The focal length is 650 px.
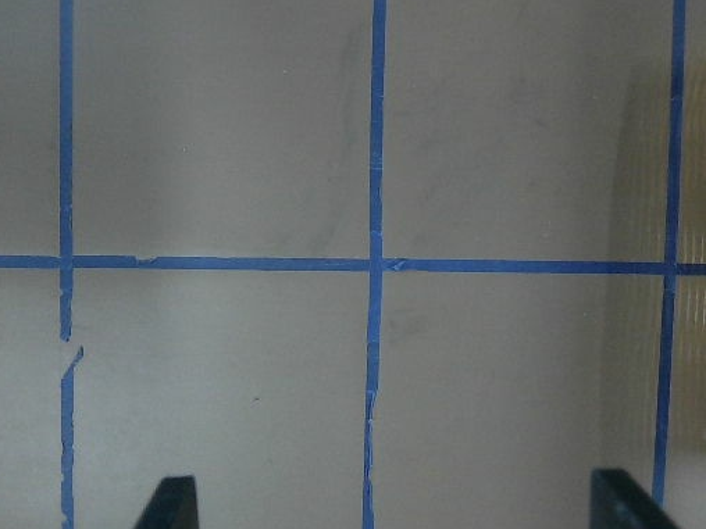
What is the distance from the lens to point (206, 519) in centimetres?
52.3

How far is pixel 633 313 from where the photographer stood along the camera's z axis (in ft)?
1.713

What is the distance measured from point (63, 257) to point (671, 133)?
489mm

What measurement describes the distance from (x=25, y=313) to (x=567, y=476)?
1.489 ft

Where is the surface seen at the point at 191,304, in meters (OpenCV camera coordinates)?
(-0.128, 0.032, 0.509)

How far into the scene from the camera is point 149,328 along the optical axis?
509mm

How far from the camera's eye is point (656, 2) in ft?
1.652

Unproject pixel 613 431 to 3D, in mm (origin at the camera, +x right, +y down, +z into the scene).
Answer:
(211, 135, 529)

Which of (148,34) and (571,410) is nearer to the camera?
(148,34)

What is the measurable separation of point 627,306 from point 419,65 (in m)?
0.253

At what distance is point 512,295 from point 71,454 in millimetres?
375

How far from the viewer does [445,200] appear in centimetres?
51.0

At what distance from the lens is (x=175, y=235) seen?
50.4cm

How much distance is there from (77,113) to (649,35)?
0.450 metres

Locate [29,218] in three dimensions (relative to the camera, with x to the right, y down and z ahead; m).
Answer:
(-0.252, -0.036, 0.499)

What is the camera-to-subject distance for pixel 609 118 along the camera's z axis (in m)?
0.509

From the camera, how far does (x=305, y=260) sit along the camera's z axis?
1.671 ft

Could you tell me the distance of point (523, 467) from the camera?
1.734ft

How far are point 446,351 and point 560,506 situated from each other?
0.159 m

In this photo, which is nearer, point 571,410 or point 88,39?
point 88,39
